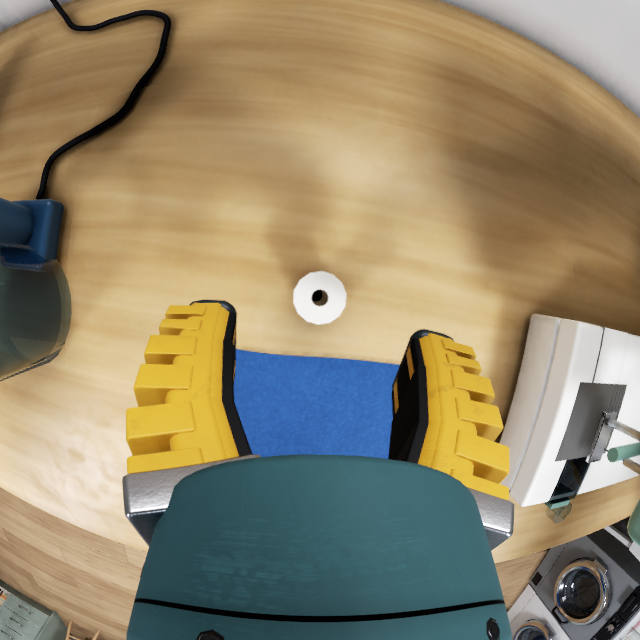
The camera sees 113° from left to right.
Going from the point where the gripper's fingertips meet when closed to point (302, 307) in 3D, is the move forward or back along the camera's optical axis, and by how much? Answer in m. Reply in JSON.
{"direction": "forward", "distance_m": 0.051}

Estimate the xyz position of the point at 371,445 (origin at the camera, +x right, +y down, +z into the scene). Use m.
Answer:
(0.038, 0.092, 0.225)

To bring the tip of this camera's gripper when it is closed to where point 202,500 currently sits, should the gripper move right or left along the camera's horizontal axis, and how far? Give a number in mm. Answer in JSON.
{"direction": "left", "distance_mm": 17}

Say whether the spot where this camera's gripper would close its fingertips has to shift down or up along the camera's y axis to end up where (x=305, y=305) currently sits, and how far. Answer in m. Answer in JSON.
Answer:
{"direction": "up", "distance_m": 0.024}

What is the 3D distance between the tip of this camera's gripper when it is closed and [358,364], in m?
0.103

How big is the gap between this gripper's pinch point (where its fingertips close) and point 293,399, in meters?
0.108

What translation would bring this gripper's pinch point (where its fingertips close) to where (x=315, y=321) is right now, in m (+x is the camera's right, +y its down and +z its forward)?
(-0.002, -0.016, 0.053)

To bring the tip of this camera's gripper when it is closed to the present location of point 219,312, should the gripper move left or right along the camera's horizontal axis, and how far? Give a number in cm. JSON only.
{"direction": "left", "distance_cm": 3.4}

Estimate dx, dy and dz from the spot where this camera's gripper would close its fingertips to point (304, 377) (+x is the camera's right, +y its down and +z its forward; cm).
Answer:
(-1.0, 2.2, 9.7)

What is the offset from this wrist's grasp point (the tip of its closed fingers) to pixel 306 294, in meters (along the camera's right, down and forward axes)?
(-0.007, -0.030, 0.051)

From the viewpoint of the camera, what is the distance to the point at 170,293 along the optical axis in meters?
0.204

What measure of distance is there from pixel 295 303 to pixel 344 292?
0.026 meters

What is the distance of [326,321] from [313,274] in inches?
1.00

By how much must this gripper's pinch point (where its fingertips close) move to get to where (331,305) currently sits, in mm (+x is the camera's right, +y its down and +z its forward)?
(6, -24, 52)

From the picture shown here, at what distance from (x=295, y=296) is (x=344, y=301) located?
0.026m

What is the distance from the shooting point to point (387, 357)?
0.218m

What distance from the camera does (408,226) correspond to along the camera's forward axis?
8.23 inches

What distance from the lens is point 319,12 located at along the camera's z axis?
183 mm

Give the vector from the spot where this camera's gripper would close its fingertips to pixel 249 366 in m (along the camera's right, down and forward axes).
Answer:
(-0.047, 0.015, 0.094)

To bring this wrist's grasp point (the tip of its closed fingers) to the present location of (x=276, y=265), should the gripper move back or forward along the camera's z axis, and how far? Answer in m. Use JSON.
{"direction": "forward", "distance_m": 0.089}
